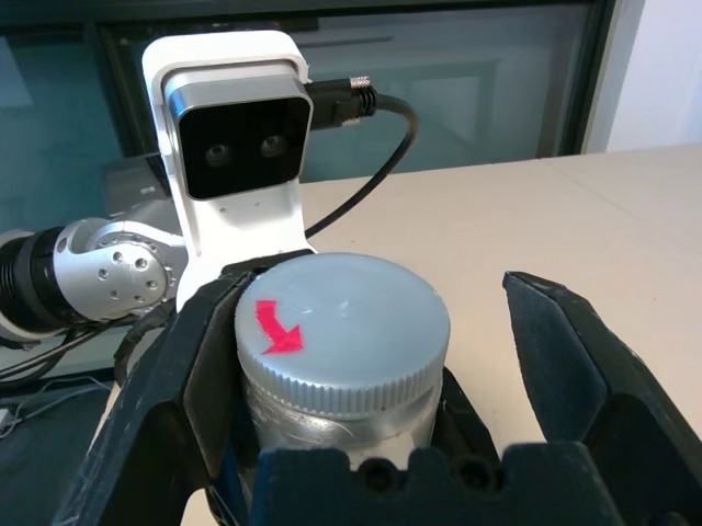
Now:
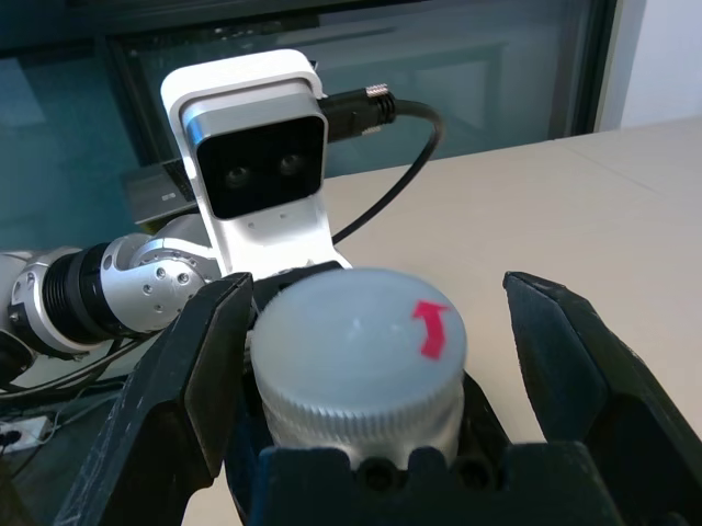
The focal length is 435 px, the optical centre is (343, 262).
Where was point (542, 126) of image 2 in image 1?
[530, 146]
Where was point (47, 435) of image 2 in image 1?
[7, 429]
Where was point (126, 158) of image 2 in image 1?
[111, 148]
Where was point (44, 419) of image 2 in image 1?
[5, 411]
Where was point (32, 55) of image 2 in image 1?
[18, 35]
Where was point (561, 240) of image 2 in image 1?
[541, 258]
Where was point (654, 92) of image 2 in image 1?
[640, 119]
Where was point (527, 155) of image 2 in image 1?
[513, 171]
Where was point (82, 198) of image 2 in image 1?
[63, 186]
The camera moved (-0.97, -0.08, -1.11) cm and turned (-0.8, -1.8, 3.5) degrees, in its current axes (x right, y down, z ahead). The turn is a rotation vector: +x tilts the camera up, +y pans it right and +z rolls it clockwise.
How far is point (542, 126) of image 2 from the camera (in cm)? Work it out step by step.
Match in image 1: (530, 146)
Lens distortion: small
Without the rotation = (530, 146) rotated by (0.8, 1.8, -3.5) degrees = (539, 126)
Shift in x = 539 - 542 = -3 px, too small to triangulate
Depth by eye ≈ 147.7 cm
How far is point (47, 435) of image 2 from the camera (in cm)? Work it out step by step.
Match in image 1: (7, 429)
Lens distortion: small
Without the rotation = (7, 429) rotated by (0.8, 1.8, -3.5) degrees = (40, 438)
Shift in x = 40 - 47 = -7 px, too small to triangulate
Depth by eye ≈ 132.0 cm
